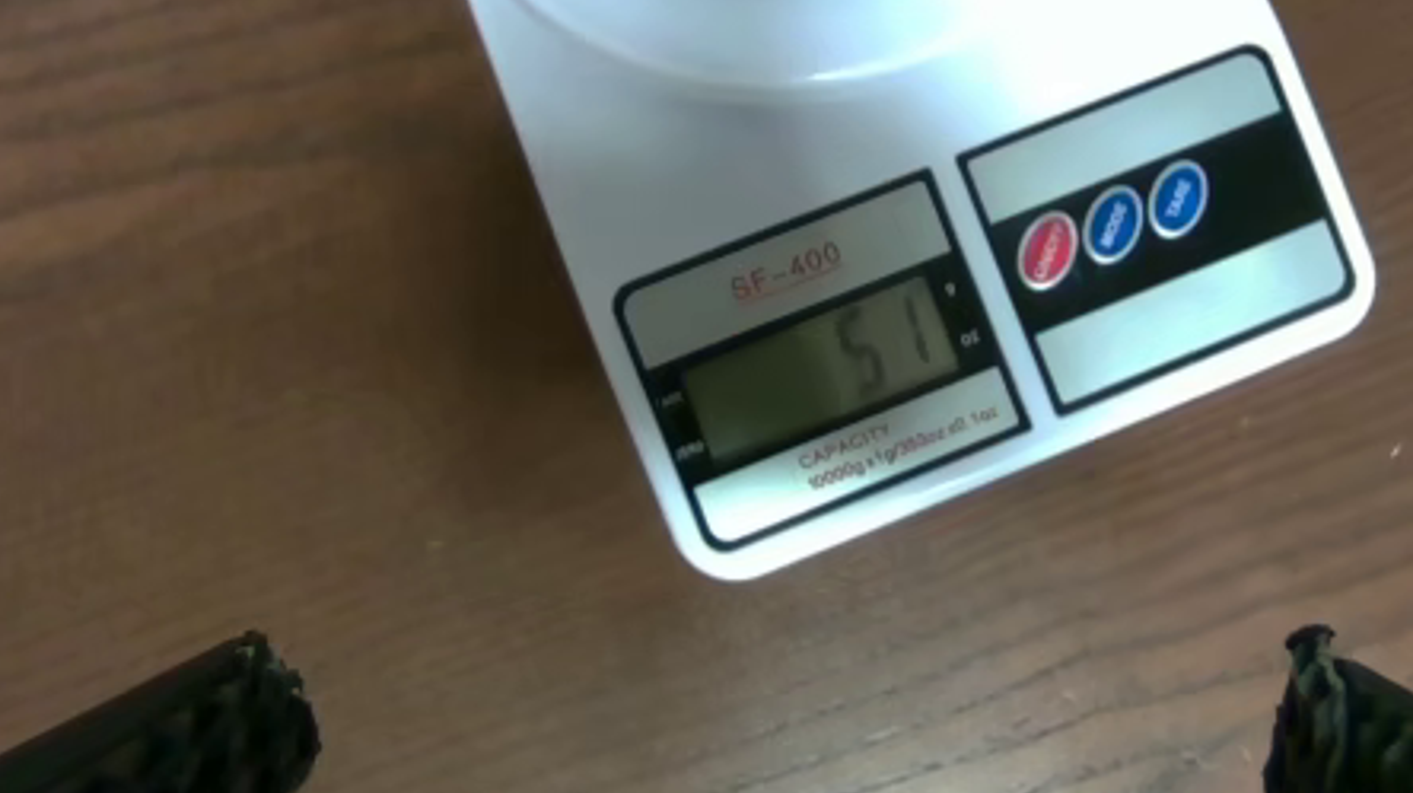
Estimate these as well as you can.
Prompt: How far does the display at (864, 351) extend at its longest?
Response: about 51 mm

